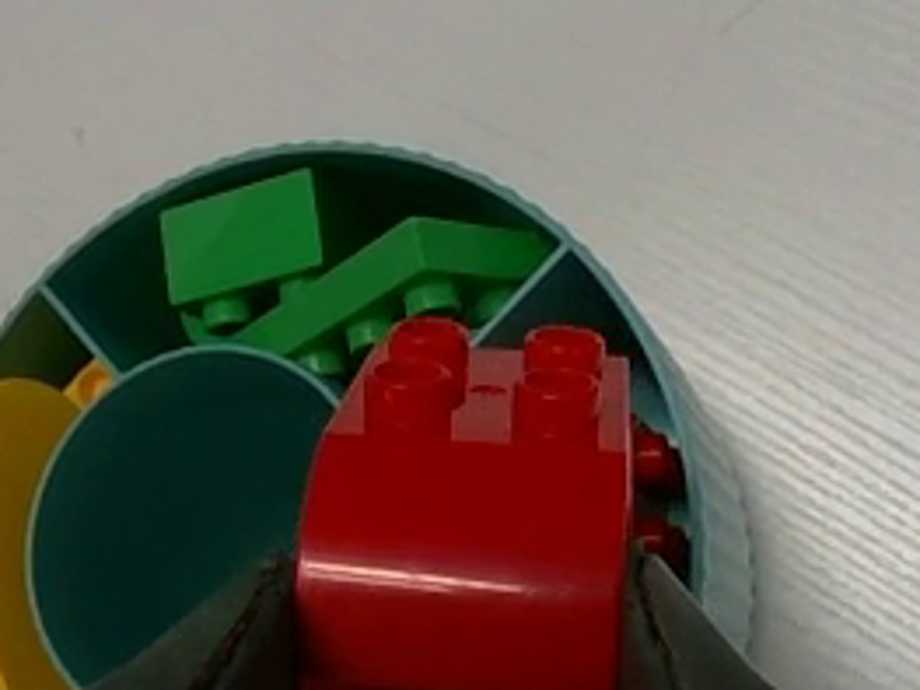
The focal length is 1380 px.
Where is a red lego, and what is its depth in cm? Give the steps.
Pixel: (466, 509)
Opposite edges: (299, 533), (627, 550)
Size in pixels = √((627 − 299)² + (550 − 533)²) = 328 px
True size ≈ 3.2 cm
Distance = focal length × true size / size in pixels = 1380 × 3.2 / 328 = 13.5 cm
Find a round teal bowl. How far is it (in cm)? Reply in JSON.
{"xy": [180, 474], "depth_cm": 24.0}
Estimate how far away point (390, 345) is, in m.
0.160
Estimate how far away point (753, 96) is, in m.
0.325
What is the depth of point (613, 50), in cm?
33.8
